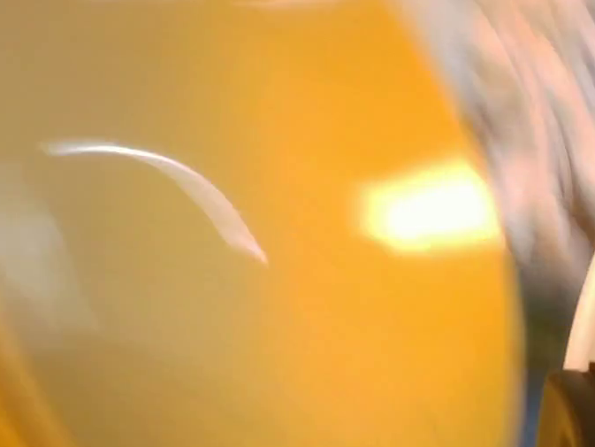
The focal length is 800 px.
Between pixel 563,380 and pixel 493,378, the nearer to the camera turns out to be pixel 563,380.
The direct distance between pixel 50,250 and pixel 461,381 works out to 15.4 cm.
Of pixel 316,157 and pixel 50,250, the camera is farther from pixel 316,157.
